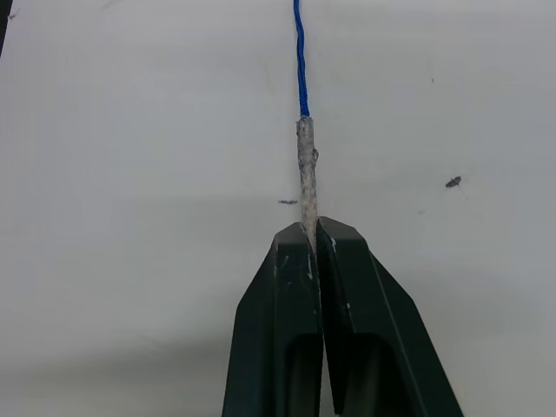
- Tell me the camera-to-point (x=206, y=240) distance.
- It's 0.111 m away.
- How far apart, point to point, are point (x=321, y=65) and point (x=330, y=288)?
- Straight line: 0.103 m.
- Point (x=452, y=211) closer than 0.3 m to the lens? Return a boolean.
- true
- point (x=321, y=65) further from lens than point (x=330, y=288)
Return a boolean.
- true
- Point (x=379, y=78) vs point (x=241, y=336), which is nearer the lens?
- I'd say point (x=241, y=336).
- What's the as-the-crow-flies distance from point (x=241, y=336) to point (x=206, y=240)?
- I'd say 0.054 m.
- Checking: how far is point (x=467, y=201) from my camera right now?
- Depth: 0.126 m.
